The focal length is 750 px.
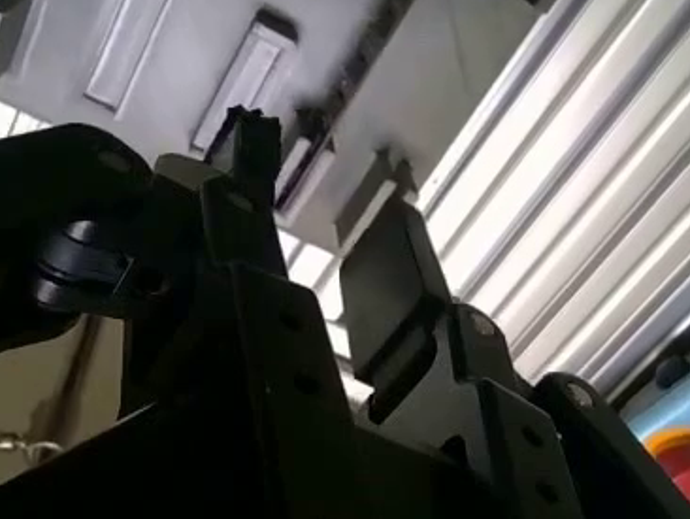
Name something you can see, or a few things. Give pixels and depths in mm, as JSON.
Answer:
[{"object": "ram", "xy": [379, 23], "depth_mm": 262}]

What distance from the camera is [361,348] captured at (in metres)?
0.135

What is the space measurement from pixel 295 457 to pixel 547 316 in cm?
29.7

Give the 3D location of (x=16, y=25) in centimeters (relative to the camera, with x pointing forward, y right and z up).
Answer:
(23.8, -11.0, 7.8)

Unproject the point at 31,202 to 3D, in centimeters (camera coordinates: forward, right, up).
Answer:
(8.8, -3.8, 0.7)

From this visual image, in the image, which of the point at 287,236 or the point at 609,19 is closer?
the point at 609,19

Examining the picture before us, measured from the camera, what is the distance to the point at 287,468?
68 millimetres

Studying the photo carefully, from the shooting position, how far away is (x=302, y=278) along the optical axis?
0.326 metres

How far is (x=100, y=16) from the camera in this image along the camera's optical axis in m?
0.245

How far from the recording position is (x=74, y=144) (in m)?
0.100

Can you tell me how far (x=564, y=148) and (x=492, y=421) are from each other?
23.2 cm

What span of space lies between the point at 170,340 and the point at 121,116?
0.191m

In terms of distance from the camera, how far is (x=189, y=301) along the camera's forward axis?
104mm

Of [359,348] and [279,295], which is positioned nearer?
[279,295]

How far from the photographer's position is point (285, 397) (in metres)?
0.077

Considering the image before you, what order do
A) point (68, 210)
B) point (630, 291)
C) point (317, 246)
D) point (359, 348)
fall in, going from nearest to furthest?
point (68, 210) < point (359, 348) < point (317, 246) < point (630, 291)

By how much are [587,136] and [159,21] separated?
172 mm

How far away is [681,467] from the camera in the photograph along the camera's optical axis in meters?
0.330
